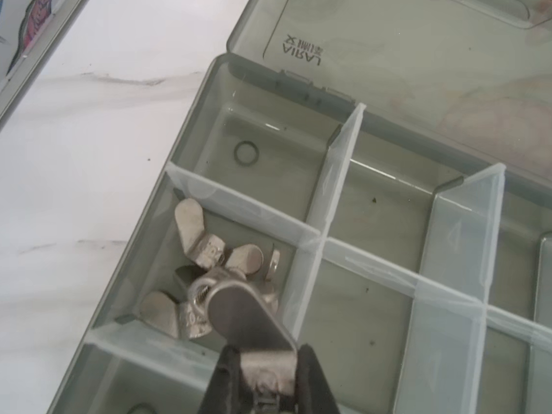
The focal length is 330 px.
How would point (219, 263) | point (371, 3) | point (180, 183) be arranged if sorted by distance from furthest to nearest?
1. point (371, 3)
2. point (219, 263)
3. point (180, 183)

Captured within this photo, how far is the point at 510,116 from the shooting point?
9.09 inches

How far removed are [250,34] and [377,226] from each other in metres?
0.135

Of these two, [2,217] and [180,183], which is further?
[2,217]

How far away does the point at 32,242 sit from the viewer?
178 mm

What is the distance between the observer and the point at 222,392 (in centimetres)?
7.5

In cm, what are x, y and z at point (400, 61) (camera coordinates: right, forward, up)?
(8.7, 22.6, 9.6)

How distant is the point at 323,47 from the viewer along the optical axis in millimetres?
209

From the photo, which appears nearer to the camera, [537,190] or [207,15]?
[537,190]

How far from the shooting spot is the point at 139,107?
0.657 feet

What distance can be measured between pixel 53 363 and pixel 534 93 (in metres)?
0.343

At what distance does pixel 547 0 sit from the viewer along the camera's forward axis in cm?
26.4

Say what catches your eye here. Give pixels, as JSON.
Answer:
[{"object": "silver wing nut", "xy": [245, 318]}]

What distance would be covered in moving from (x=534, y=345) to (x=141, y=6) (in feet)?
1.028

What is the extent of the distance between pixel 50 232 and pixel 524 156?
0.299m

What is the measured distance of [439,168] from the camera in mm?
187

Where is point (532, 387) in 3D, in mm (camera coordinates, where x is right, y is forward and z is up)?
(142, 192, -93)

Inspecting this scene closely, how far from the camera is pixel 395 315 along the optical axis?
0.636 ft
